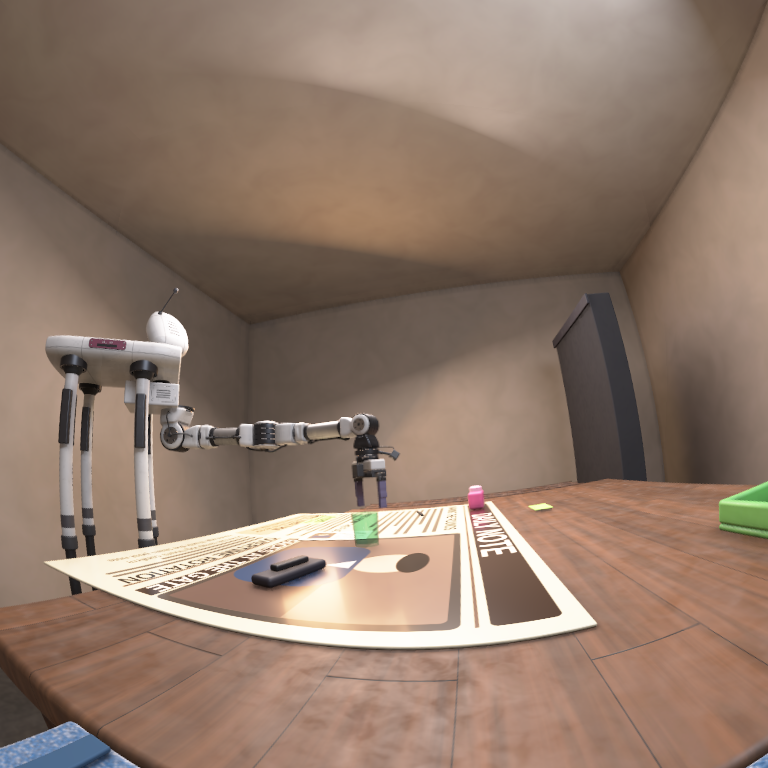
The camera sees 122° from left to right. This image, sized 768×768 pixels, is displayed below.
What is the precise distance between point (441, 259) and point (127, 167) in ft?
8.53

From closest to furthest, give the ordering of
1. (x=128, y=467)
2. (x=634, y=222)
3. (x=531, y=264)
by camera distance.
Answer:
(x=128, y=467), (x=634, y=222), (x=531, y=264)

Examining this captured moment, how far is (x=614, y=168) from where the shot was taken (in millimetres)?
1840

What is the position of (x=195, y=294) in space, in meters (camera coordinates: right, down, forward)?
(-1.794, -0.852, 3.033)

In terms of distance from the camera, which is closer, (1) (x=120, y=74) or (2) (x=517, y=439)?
(1) (x=120, y=74)

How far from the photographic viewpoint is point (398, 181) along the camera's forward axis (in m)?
2.09

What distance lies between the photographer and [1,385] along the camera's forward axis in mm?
1130

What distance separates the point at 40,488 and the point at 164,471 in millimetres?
1118

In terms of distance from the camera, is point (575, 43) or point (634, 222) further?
point (634, 222)

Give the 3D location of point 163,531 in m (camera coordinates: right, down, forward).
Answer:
(-1.684, 1.126, 2.232)

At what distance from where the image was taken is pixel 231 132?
151.6cm

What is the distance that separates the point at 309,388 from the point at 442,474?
1600 mm

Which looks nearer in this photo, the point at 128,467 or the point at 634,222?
the point at 128,467

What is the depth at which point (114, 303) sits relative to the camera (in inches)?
80.33

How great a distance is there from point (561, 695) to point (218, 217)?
9.185 feet

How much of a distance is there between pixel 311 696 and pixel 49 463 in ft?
7.21

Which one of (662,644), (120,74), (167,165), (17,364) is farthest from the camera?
(167,165)

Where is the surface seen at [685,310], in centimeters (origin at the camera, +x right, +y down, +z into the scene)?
(249.2, -60.8, 219.9)

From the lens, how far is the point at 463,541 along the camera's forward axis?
85.5 cm

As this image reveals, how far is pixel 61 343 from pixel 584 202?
10.517 ft

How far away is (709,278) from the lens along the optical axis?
180.0cm

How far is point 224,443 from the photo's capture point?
3.730ft

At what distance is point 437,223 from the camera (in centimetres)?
255.6
